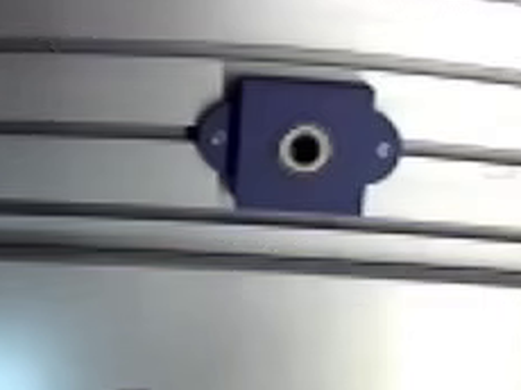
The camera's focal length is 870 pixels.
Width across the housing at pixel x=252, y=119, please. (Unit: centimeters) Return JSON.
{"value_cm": 7.7}
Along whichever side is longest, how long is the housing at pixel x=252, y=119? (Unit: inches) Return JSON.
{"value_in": 4.9}
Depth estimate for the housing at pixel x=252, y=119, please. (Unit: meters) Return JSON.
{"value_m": 0.478}
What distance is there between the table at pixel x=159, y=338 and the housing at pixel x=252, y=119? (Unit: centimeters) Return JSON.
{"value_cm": 15.2}
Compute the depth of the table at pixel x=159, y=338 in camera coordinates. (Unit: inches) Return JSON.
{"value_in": 21.5}
